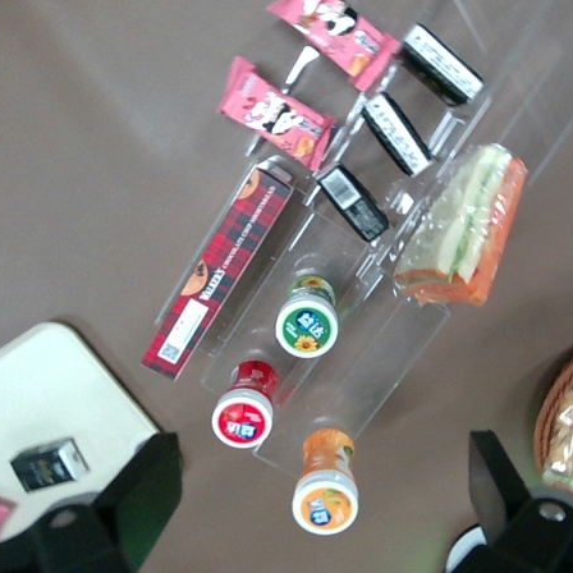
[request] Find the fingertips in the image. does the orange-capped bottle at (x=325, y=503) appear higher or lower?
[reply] lower
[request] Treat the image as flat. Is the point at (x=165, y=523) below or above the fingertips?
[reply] below
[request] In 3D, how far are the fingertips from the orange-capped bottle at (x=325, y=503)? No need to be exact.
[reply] 29 centimeters
